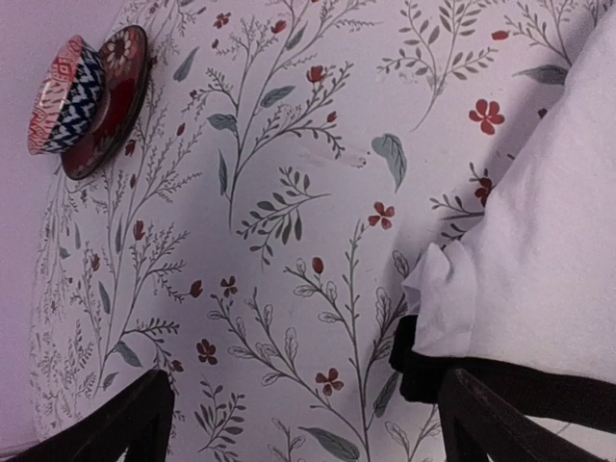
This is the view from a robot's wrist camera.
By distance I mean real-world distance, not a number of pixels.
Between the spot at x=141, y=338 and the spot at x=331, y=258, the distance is one hundred sixty millimetres.
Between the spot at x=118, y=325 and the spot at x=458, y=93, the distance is two hundred seventy-eight millimetres.
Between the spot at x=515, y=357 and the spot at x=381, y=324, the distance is sixty-one millimetres.
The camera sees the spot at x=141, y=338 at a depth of two hundred twelve millimetres.
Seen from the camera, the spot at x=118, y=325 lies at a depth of two hundred twenty-six millimetres.
